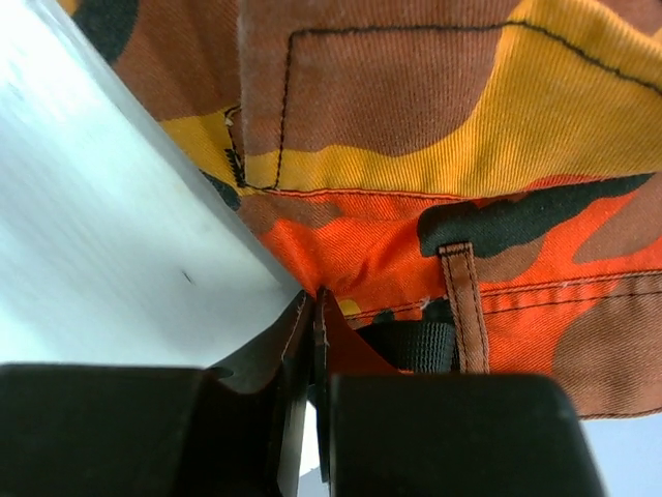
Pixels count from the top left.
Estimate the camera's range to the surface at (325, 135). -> In this image, the depth of the surface at (325, 135) is roughly 9.7 centimetres.
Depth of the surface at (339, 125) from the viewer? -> In camera coordinates, the surface at (339, 125) has a depth of 9.6 centimetres.
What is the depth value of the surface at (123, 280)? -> From the viewpoint of this photo, the surface at (123, 280) is 11.8 centimetres away.
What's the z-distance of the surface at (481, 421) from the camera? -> The distance between the lens and the surface at (481, 421) is 3.1 centimetres.
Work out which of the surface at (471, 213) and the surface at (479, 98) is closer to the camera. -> Between the surface at (471, 213) and the surface at (479, 98), the lens is nearest to the surface at (479, 98).
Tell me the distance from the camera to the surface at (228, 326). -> The z-distance from the camera to the surface at (228, 326) is 14.2 centimetres.
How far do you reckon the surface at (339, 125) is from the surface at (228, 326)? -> The vector from the surface at (339, 125) to the surface at (228, 326) has a length of 8.2 centimetres.
